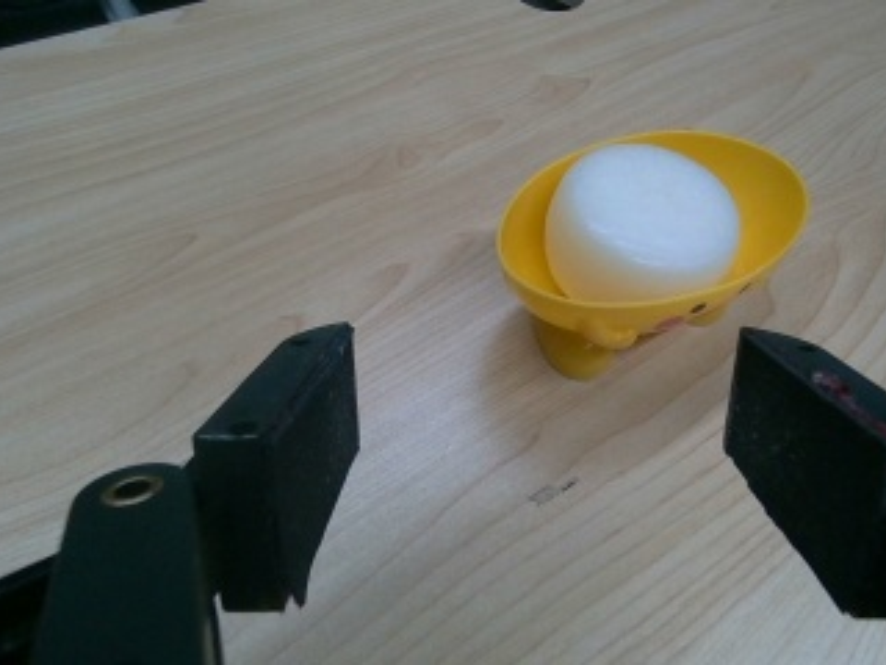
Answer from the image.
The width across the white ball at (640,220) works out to 6.4 cm.
